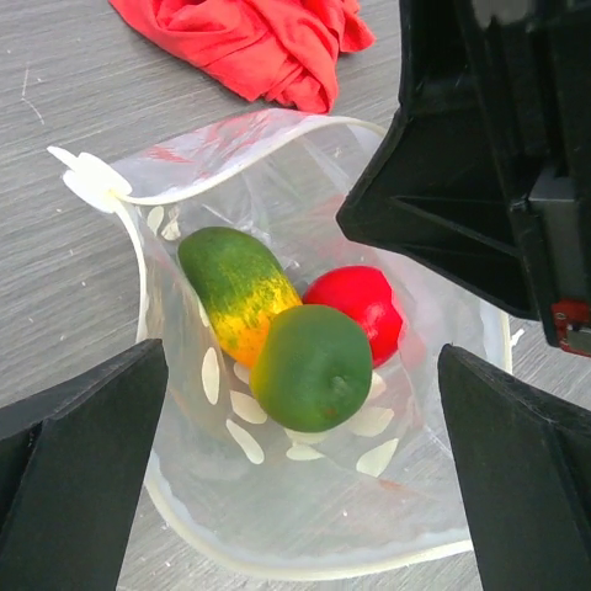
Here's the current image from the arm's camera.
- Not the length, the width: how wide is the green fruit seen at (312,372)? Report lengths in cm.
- Close to 6.6cm.
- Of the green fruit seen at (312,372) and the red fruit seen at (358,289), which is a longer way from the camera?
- The red fruit is farther.
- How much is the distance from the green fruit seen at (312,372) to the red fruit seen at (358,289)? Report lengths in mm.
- Looks like 78mm.
